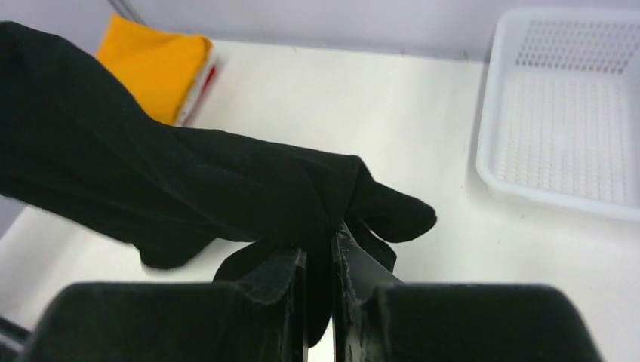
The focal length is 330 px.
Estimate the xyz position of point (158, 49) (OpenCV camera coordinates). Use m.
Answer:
(-0.352, -0.290, 0.693)

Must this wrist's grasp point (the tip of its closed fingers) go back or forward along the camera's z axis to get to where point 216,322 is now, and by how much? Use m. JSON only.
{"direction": "back", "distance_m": 0.117}

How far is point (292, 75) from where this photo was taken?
0.705 m

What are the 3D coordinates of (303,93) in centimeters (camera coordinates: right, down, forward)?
(-4.0, -18.8, 67.4)

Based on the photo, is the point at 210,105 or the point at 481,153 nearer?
the point at 481,153

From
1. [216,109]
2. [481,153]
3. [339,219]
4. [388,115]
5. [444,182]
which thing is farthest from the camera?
[216,109]

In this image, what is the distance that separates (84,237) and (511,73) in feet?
2.785

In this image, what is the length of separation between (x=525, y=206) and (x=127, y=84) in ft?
2.507

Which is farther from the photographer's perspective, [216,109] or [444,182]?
[216,109]

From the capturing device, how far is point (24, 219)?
64.9 cm

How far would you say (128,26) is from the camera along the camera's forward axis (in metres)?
0.705

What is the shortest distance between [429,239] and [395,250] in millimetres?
54

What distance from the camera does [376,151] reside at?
1.896 ft

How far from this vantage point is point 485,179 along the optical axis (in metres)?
0.421

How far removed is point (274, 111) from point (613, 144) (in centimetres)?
58.3

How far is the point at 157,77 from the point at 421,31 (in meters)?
0.536

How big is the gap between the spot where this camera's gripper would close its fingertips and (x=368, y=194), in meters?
0.030

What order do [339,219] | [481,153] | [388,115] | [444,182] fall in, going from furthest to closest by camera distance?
1. [388,115]
2. [444,182]
3. [481,153]
4. [339,219]

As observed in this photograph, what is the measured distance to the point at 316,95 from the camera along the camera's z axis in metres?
0.664

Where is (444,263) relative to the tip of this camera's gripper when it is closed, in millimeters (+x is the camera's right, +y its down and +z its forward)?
(177, 96, 320)

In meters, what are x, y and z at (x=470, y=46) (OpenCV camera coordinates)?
(0.286, -0.269, 0.629)

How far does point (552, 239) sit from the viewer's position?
1.505 feet

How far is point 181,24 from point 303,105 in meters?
0.440

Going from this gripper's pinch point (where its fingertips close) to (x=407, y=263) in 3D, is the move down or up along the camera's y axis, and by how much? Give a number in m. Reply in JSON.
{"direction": "down", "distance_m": 0.097}

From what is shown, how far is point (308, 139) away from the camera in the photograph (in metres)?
0.616

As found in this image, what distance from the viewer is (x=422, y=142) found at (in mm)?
570

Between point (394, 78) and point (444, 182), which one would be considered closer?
point (444, 182)
